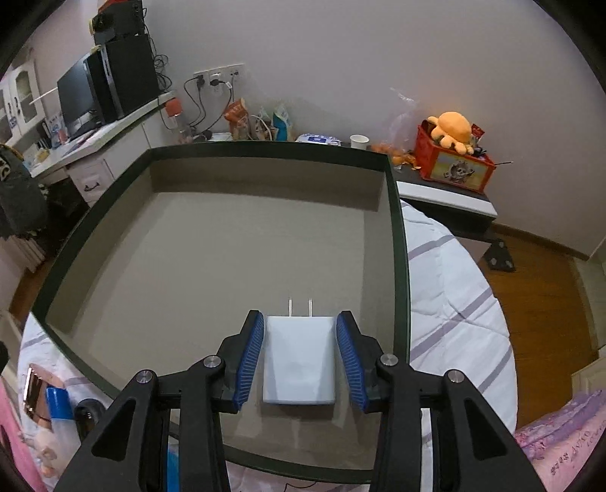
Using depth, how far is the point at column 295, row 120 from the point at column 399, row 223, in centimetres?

about 95.7 centimetres

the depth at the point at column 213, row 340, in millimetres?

about 147 millimetres

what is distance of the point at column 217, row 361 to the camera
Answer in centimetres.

about 7.7 centimetres

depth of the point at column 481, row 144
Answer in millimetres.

about 750 millimetres

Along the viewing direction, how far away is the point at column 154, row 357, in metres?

about 0.136 metres

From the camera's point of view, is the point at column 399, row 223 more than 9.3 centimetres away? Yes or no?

yes

